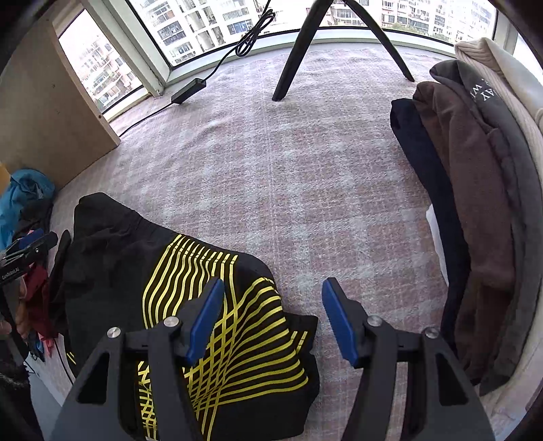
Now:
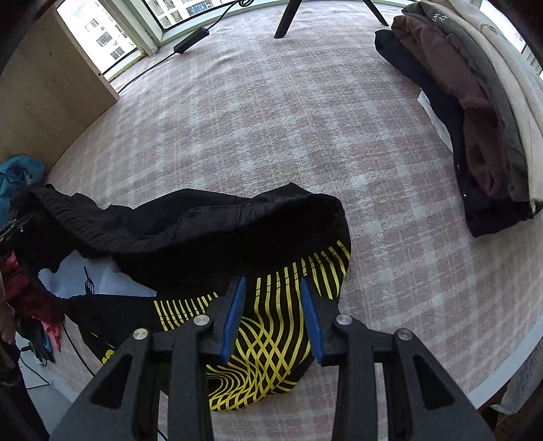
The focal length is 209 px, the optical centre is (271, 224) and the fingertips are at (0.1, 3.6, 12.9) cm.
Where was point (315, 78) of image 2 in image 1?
[300, 174]
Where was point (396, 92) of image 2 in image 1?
[402, 198]
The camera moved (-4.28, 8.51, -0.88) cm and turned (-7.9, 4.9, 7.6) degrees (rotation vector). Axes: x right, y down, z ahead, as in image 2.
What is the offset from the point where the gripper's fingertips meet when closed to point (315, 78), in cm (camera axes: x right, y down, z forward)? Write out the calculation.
Same point in image 1: (300, 174)
Lens distortion: too large to triangulate
Depth by eye ≈ 17.5 cm
Right of the camera ≈ 4.6 cm
Down from the camera ≈ -15.3 cm
From the fingertips = (right, down, depth) - fingertips = (4.6, -15.3, 17.5) - (0.1, 3.6, 12.9) = (4.5, -18.9, 4.6) cm
Between the fingers? no
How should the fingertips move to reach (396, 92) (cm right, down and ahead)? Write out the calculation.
Same point in image 1: (402, 198)
Lens distortion: too large to triangulate
Depth by eye ≈ 15.6 cm
Right of the camera ≈ 13.2 cm
Down from the camera ≈ -13.9 cm
From the fingertips = (right, down, depth) - fingertips = (13.2, -13.9, 15.6) - (0.1, 3.6, 12.9) = (13.1, -17.5, 2.7) cm
Between the fingers? no
